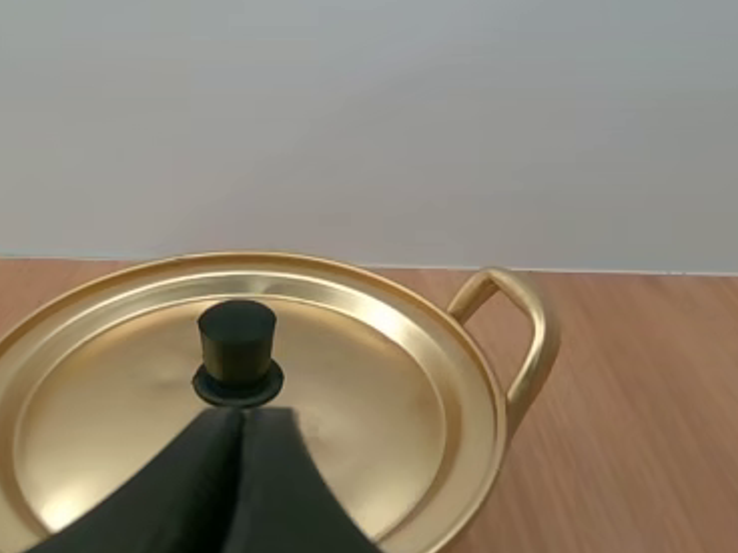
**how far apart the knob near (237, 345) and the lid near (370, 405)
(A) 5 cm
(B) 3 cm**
A

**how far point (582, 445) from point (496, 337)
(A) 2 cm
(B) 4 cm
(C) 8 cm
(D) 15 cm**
C

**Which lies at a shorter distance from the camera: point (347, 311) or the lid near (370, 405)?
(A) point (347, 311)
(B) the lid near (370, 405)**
B

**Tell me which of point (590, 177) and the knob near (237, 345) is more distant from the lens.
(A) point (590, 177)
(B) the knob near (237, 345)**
A

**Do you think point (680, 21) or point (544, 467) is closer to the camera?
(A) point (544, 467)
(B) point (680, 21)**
A

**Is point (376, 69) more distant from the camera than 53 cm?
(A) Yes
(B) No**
B

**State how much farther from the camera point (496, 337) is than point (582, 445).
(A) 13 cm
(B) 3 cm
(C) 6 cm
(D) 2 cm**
C

